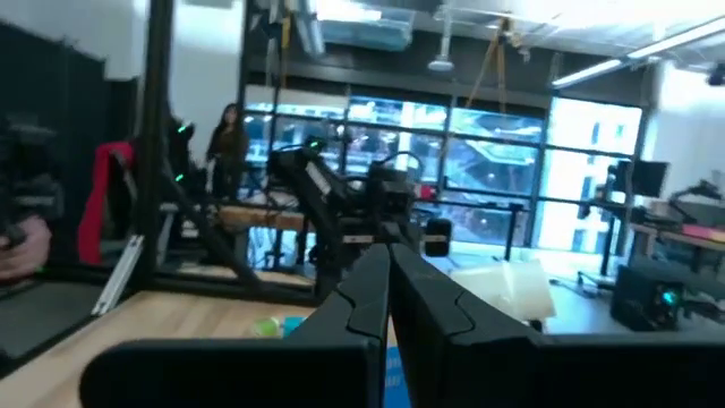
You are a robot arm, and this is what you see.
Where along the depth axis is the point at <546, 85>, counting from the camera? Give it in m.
It's roughly 4.23 m from the lens.
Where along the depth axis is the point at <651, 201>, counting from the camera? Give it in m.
It's roughly 3.25 m from the lens.
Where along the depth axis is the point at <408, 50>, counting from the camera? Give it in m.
It's roughly 4.17 m from the lens.
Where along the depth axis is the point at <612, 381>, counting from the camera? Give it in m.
It's roughly 0.04 m from the lens.
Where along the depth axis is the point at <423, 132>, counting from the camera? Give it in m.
It's roughly 4.27 m from the lens.
